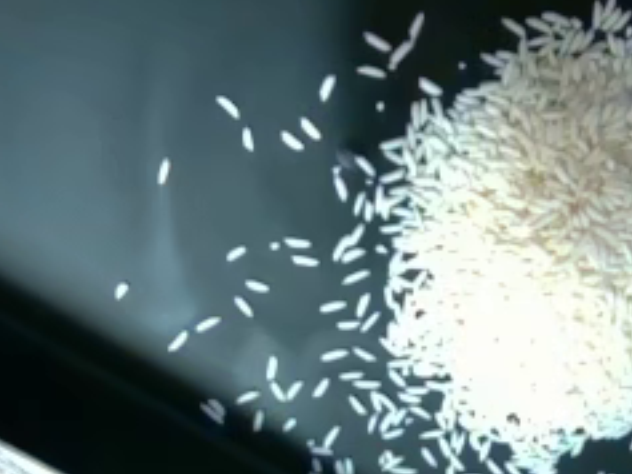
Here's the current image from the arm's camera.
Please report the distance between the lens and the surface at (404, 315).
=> ~8.8 inches.
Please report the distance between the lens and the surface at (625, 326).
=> ~8.7 inches.
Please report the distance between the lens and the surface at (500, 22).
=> ~8.3 inches.
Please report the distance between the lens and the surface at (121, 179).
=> ~8.7 inches.
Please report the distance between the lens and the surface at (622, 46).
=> ~8.3 inches.
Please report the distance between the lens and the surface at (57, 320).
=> ~8.9 inches.
